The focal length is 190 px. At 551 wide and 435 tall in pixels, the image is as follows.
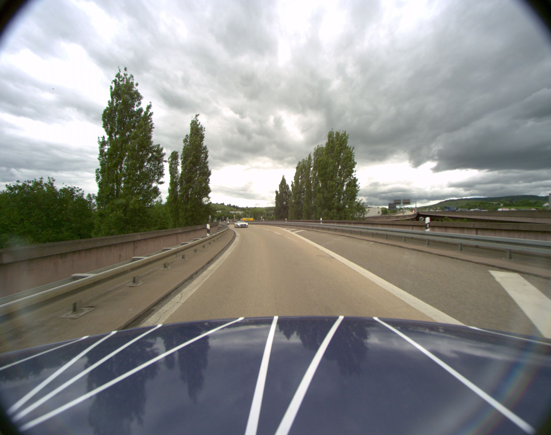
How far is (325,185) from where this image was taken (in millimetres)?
34635

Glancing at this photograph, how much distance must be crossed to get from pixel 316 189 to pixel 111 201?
28703 mm

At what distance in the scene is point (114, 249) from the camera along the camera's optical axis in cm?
491

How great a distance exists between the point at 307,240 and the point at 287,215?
148ft

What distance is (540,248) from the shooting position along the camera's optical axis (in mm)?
5435

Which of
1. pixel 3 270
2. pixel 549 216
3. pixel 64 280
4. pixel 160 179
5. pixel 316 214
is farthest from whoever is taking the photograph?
pixel 316 214

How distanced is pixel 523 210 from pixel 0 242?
58685 millimetres

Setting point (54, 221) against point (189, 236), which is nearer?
point (189, 236)

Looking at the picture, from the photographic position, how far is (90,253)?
4264mm

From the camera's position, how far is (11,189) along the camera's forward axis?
21.4 meters

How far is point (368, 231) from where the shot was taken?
11758 mm

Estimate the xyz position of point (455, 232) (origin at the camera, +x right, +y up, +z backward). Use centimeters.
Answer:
(727, -52, -785)

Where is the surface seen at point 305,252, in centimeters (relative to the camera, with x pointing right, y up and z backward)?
(132, -152, -899)

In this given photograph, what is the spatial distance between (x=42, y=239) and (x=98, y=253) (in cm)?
2531

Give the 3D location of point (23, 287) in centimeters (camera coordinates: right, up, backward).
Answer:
(-417, -111, -319)

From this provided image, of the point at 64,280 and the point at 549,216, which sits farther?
the point at 549,216

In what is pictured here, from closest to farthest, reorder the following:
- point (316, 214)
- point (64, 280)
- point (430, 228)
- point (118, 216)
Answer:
point (64, 280) → point (430, 228) → point (118, 216) → point (316, 214)

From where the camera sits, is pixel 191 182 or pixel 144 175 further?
pixel 191 182

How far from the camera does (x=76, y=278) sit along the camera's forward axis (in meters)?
4.05

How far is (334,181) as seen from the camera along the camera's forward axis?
32650 millimetres

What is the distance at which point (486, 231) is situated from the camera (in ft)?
21.8

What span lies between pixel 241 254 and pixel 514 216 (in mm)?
39400

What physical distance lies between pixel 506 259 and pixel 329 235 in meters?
10.2
